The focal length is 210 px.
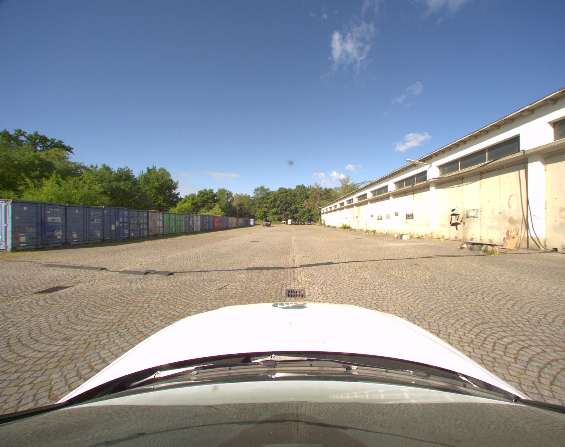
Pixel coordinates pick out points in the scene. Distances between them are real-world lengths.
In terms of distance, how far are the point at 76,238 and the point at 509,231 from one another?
2361 cm

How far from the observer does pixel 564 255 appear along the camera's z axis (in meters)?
7.11

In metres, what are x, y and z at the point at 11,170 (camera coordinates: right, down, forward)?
(-35.55, -6.64, 27.35)

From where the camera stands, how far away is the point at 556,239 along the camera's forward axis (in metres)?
7.77

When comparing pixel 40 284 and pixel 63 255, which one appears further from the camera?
pixel 63 255

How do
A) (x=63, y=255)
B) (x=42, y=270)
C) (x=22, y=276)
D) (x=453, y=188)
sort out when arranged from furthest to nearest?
1. (x=453, y=188)
2. (x=63, y=255)
3. (x=42, y=270)
4. (x=22, y=276)

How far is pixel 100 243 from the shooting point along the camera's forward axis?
49.3ft

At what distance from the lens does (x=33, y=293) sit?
16.6ft

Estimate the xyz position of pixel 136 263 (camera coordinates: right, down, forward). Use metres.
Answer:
(-6.05, 1.62, 8.54)

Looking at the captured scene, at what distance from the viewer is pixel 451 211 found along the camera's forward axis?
12.8 metres

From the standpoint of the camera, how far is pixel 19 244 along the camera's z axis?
1059 cm

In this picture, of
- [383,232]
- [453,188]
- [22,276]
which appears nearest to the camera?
[22,276]

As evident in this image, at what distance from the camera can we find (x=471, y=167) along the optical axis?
10812mm

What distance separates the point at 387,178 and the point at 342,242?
446 inches

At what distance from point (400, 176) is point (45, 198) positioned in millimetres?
31614

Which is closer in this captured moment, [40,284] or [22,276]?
[40,284]

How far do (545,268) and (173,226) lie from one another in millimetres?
28131

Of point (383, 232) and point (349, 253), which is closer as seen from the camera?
point (349, 253)

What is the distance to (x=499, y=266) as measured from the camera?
5.95 m

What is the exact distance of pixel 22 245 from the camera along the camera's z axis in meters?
10.7

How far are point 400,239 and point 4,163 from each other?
4593cm

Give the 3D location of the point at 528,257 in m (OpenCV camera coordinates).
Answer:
(8.05, 1.15, 7.02)

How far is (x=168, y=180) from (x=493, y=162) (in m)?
61.3
